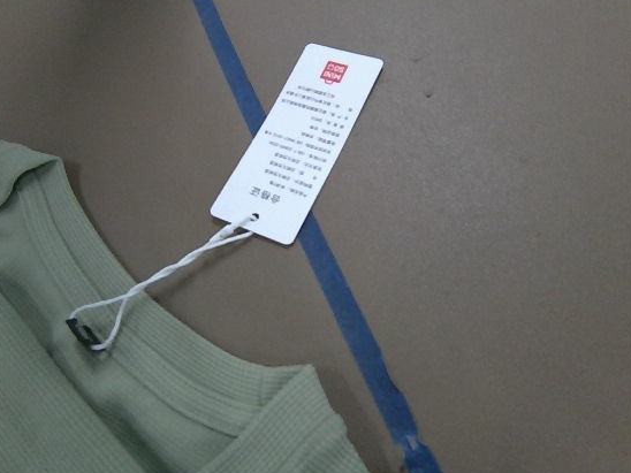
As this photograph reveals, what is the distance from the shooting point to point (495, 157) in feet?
0.717

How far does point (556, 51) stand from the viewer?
0.234m

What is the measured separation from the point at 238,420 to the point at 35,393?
0.086 meters

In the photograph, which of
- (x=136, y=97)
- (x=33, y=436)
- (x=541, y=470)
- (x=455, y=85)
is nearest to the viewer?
(x=541, y=470)

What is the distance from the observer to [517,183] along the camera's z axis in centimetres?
21.2

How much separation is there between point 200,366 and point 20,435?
75mm

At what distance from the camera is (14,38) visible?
30.3cm

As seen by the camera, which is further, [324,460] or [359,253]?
[359,253]

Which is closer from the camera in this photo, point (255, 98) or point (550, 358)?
point (550, 358)

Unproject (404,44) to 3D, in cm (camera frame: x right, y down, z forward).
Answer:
(4.2, -9.1, 25.0)

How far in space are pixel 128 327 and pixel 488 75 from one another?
0.188 metres

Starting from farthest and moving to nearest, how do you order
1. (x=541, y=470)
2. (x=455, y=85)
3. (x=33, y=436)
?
(x=455, y=85) → (x=33, y=436) → (x=541, y=470)

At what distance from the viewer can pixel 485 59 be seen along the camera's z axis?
0.239m

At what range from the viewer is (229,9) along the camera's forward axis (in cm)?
28.0

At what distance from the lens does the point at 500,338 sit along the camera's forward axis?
0.189m

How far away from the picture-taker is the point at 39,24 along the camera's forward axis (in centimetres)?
30.3

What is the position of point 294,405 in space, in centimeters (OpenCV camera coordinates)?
(-0.8, 5.9, 18.8)

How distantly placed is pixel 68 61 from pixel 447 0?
0.201 meters

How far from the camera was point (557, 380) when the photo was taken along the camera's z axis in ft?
0.593

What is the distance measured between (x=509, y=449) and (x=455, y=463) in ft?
0.059

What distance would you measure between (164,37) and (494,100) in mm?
172

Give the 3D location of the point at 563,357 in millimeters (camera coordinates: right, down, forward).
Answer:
(84, 41, 183)
